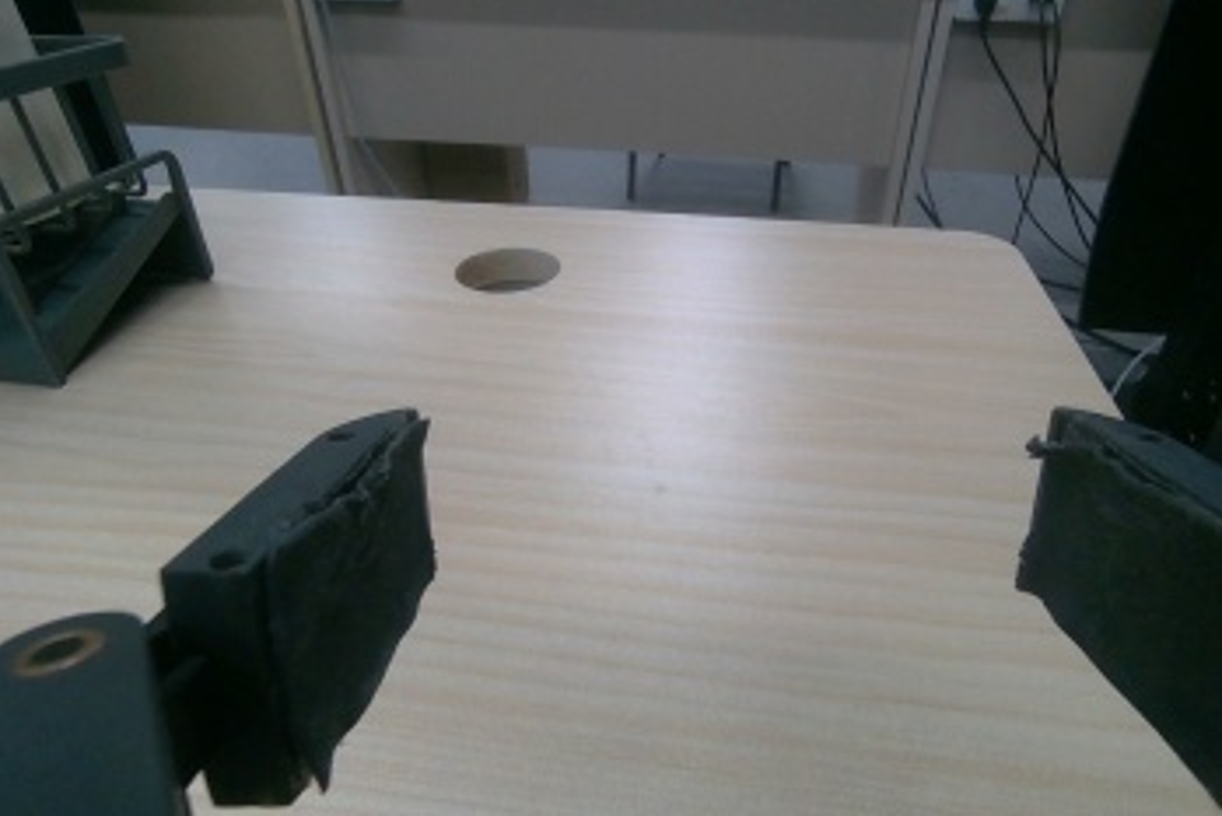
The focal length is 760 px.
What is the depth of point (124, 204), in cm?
32.0
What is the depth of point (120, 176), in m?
0.299
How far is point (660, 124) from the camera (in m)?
1.523
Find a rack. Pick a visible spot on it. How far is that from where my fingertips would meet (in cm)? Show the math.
Where the fingertips would meet: at (717, 440), depth ~ 11.2 cm
Rack: at (22, 288), depth ~ 26.9 cm
Ahead = object depth - fingertip depth = 26.9 - 11.2 = 15.7 cm
Right of the fingertips ~ -23.4 cm
Down from the fingertips ~ -4.5 cm
Distance = sqrt(ahead**2 + right**2 + down**2) = sqrt(15.7**2 + (-23.4)**2 + (-4.5)**2) = 28.5 cm
